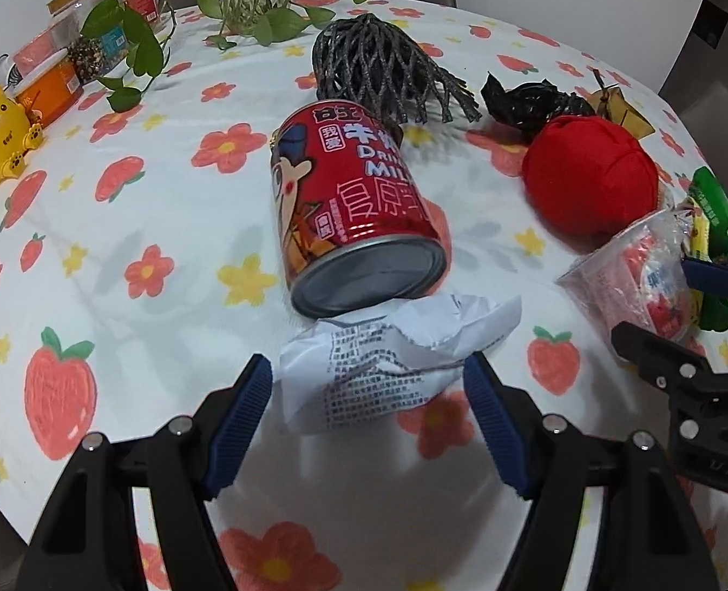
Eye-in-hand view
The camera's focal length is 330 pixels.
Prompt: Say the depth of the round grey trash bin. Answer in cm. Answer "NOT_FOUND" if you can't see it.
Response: NOT_FOUND

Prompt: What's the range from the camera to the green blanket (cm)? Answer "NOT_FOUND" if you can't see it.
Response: NOT_FOUND

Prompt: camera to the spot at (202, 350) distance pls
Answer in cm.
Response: 14.7 cm.

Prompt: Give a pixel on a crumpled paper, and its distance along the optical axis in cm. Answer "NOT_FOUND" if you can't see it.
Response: (397, 363), 12.8 cm

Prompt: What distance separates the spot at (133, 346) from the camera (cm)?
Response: 14.5 cm.

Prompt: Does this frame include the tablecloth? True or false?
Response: True.

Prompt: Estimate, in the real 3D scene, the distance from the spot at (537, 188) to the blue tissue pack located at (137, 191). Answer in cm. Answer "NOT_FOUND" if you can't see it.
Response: NOT_FOUND

